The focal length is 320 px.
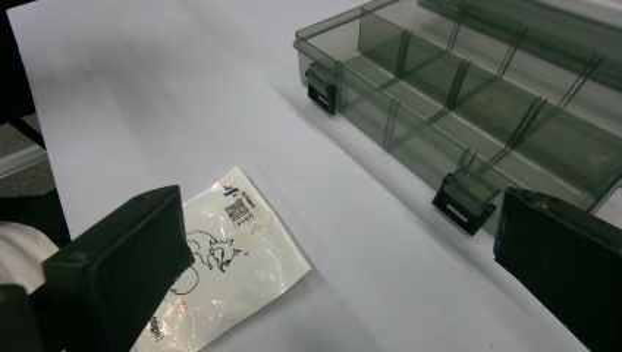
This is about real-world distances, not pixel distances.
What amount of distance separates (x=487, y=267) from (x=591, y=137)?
0.279 feet

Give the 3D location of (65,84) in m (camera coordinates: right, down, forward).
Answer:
(-0.209, -0.079, 0.270)

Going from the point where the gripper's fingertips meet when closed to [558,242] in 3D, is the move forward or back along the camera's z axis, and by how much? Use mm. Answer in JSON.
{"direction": "back", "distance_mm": 46}

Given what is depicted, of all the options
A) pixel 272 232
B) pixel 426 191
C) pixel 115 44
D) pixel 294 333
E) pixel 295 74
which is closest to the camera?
pixel 294 333

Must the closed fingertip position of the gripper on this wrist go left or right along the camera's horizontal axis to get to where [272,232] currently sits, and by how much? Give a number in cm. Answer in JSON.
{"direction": "left", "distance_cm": 2.9}

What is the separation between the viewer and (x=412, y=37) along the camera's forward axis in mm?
221

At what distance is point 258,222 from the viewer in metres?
0.170

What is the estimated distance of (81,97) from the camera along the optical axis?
0.258 meters

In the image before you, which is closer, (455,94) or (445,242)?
(445,242)

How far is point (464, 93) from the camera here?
0.688 feet

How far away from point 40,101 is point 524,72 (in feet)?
1.242

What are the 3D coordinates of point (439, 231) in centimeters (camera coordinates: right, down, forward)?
(7.0, 2.9, 17.1)

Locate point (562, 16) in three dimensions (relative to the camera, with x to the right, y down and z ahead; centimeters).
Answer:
(23.3, -14.7, 29.1)

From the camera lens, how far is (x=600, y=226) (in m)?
0.062

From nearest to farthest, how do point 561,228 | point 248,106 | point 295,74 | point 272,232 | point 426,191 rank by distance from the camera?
point 561,228
point 272,232
point 426,191
point 248,106
point 295,74

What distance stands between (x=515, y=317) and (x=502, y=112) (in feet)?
0.387

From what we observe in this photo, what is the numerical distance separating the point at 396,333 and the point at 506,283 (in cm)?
6.0

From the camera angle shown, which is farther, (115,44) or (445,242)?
(115,44)

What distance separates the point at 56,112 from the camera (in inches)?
9.72

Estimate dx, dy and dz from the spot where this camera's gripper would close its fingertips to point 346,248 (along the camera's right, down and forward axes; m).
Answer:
(0.011, 0.030, 0.055)

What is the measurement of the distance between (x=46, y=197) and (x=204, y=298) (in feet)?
0.827

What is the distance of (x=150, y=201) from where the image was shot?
78mm

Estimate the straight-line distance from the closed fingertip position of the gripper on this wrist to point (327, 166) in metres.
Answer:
0.091

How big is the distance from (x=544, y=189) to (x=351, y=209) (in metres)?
0.112

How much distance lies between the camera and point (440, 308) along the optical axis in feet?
0.483

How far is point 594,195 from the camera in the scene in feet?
0.464

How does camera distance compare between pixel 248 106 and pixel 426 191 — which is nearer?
pixel 426 191
